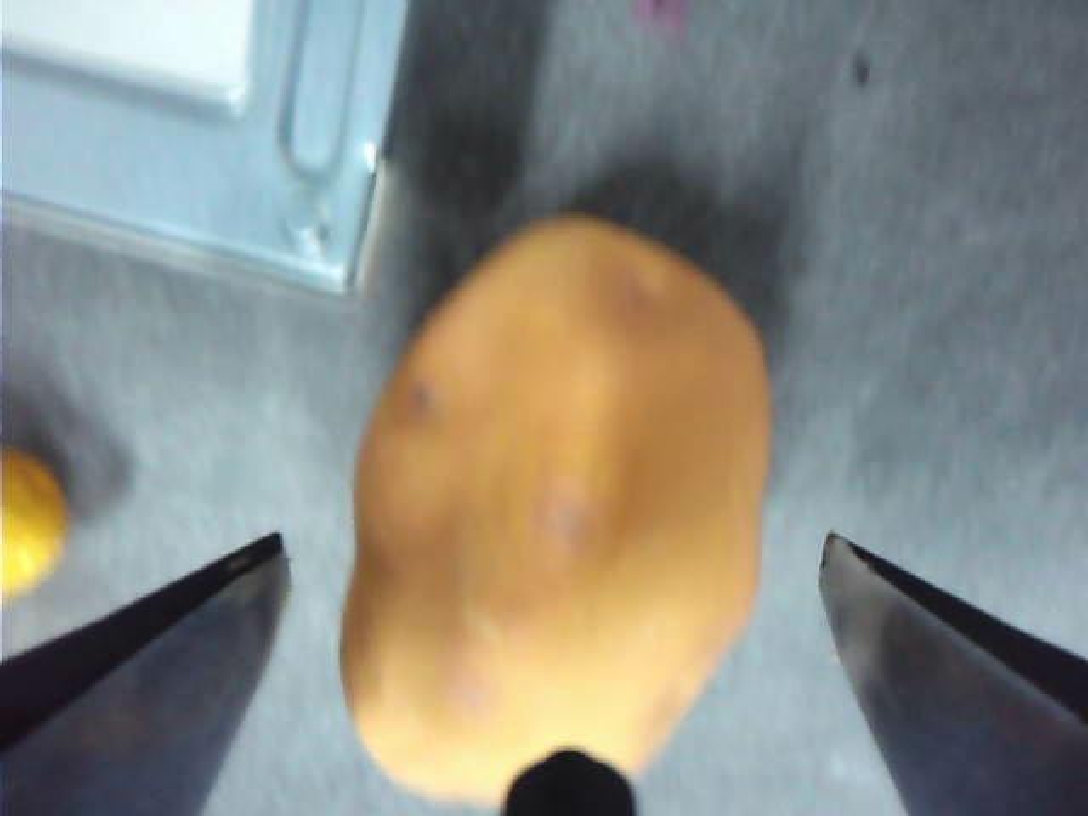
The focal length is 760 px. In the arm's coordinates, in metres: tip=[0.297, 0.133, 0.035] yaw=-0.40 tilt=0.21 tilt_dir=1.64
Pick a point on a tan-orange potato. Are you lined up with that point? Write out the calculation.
Tan-orange potato: at (561, 480)
Spot straight below the gripper: (557, 553)
Gap right in the picture ~ 0.004 m
Gap up in the picture ~ 0.022 m
Picture right, in the arm's axes = (cos(yaw), sin(yaw)) = (cos(-0.40), sin(-0.40)) = (0.921, -0.389)
Picture up, in the arm's axes = (-sin(yaw), cos(yaw)) = (0.389, 0.921)
Move = gap right * picture right + gap up * picture up = 0.004 * (0.921, -0.389) + 0.022 * (0.389, 0.921) = (0.012, 0.019) m
New position = tip + move = (0.297, 0.133) + (0.012, 0.019) = (0.309, 0.152) m
Length of the move = sqrt(0.012**2 + 0.019**2) = 0.022 m
Lined up (within 0.02 m)? 0.022 >= 0.02, so no
